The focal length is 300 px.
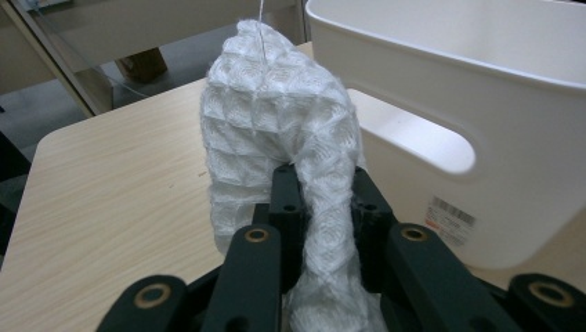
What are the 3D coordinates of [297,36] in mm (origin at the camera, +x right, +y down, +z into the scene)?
(27, -780, 1804)

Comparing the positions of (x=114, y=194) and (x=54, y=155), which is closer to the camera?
(x=114, y=194)

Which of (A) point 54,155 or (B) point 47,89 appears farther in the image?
(B) point 47,89

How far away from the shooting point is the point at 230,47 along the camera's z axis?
106mm

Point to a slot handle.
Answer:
(413, 141)

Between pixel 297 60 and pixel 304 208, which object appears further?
pixel 297 60

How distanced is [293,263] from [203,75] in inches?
78.27

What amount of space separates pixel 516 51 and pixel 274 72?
0.35 meters

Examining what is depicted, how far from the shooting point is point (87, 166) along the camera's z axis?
345mm

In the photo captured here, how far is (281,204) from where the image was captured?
0.08 metres

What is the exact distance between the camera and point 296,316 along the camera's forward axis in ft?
0.24

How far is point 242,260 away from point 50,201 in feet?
1.15

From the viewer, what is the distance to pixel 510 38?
320mm

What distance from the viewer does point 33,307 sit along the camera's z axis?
230 mm

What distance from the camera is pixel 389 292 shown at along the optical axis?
7.4cm

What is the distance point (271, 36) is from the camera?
117mm

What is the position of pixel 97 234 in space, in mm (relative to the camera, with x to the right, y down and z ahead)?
(-179, 62, 272)

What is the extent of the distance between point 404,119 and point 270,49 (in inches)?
9.96
